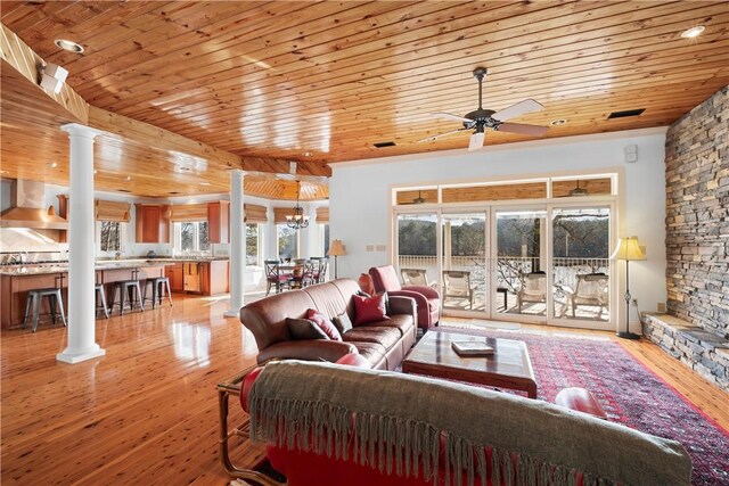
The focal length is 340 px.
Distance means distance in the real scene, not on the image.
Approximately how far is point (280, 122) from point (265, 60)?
61.6 inches

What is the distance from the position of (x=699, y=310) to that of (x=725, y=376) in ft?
3.71

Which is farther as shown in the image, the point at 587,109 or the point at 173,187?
the point at 173,187

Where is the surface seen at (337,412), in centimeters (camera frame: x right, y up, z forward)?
(-9, -60, 119)

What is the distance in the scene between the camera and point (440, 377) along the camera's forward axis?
105 inches

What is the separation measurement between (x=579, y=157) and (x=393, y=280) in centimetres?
346

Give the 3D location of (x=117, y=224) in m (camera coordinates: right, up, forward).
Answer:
(-6.81, 0.50, 9.33)

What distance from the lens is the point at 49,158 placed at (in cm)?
570

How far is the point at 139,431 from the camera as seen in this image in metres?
2.45

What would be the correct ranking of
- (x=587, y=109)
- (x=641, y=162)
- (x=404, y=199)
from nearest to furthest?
(x=587, y=109) < (x=641, y=162) < (x=404, y=199)

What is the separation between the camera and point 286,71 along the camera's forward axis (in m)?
3.13

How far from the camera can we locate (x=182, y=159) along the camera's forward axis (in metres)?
5.52

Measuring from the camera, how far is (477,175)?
5.84 m

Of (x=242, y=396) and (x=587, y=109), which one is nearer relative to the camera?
(x=242, y=396)

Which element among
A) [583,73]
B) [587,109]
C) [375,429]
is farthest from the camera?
[587,109]

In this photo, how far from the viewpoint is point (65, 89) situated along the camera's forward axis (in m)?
3.33

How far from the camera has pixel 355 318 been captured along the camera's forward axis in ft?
12.7

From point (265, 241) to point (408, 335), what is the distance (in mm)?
7156

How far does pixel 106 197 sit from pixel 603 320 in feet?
37.3

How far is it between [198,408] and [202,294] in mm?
6450

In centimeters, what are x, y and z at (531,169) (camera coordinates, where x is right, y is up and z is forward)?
(272, 121, 551)

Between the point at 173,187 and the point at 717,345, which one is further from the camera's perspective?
the point at 173,187

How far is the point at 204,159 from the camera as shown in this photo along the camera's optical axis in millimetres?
5512
